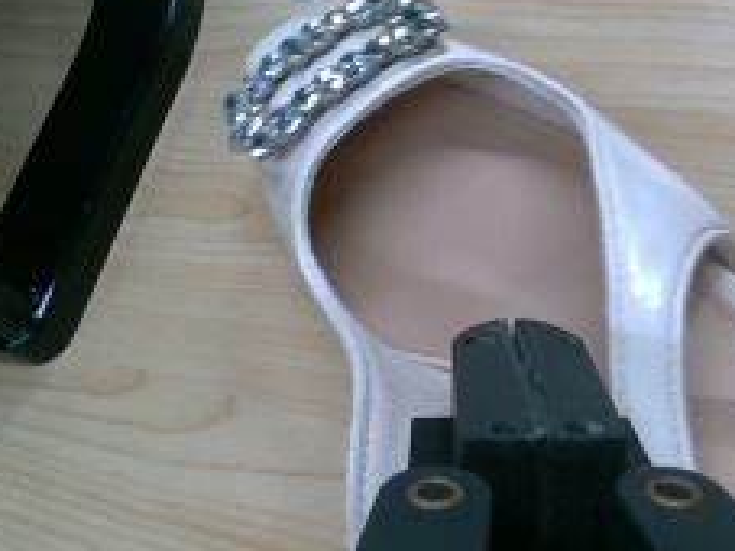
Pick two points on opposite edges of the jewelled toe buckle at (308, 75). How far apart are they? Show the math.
Physical size ≈ 5.9 cm
Edges: (230, 128), (421, 0)
Size in the image = sqrt((421 - 230)^2 + (128 - 0)^2) = 230 px
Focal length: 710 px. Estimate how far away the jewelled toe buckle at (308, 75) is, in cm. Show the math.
Depth = focal length * physical size / size in the image = 710 * 5.9 / 230 = 18.2 cm
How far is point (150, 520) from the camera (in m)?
0.19
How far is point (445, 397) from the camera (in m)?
0.17
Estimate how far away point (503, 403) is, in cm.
8.8
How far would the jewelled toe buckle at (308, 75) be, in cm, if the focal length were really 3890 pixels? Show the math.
Depth = focal length * physical size / size in the image = 3890 * 5.9 / 230 = 99.8 cm
